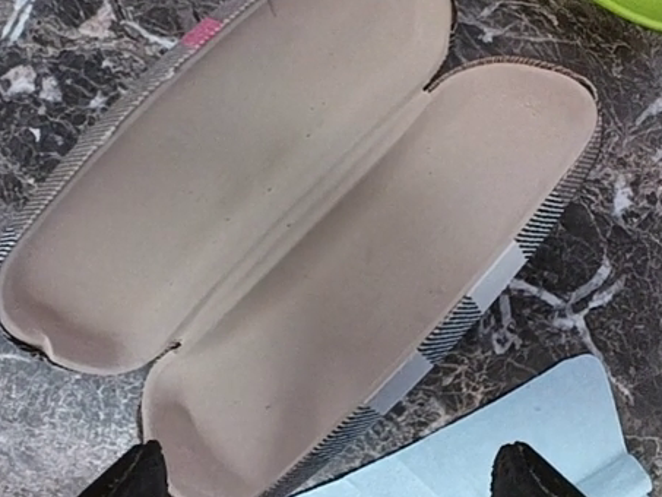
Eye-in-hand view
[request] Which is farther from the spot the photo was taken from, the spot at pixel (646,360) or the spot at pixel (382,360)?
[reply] the spot at pixel (646,360)
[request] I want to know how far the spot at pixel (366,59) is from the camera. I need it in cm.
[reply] 12.3 cm
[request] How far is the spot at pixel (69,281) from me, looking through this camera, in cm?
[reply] 11.3 cm
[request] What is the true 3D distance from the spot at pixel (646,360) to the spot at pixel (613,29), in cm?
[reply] 13.0 cm
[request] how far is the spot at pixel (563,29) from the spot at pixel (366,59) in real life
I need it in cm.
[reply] 9.4 cm
